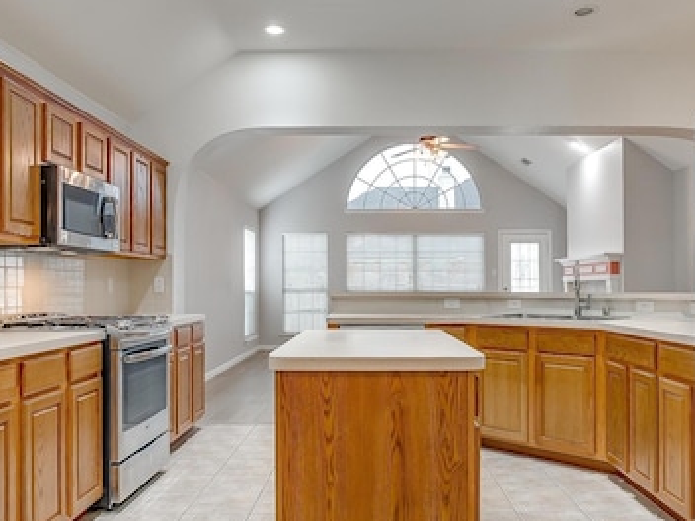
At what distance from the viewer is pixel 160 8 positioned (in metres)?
3.74

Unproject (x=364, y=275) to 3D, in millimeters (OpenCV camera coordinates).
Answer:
(303, 271, 10435)

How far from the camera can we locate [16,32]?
11.1 ft

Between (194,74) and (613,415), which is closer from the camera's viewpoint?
(613,415)

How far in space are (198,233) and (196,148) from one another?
2175 millimetres

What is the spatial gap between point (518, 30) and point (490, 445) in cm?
282

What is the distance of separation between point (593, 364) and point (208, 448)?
2536 mm

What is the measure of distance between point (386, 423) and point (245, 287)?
25.7 ft

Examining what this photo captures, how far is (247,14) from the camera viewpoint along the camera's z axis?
4062 mm

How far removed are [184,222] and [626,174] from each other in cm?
521

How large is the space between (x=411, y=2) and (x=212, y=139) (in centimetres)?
183

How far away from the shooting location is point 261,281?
10429mm

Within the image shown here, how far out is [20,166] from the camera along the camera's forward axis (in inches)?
116

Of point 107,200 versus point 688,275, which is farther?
point 688,275

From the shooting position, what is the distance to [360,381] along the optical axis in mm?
1829

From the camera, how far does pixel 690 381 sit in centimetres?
248

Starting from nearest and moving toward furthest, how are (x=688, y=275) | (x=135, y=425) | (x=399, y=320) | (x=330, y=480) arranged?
(x=330, y=480) → (x=135, y=425) → (x=399, y=320) → (x=688, y=275)

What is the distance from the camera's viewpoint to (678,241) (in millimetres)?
7196

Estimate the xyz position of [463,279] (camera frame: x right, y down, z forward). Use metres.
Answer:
(1.99, 0.34, 10.32)

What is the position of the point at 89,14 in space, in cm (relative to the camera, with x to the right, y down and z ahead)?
(-142, -135, 350)

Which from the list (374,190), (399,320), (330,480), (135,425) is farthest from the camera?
(374,190)

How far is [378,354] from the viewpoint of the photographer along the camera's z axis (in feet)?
6.13

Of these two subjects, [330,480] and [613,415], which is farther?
[613,415]
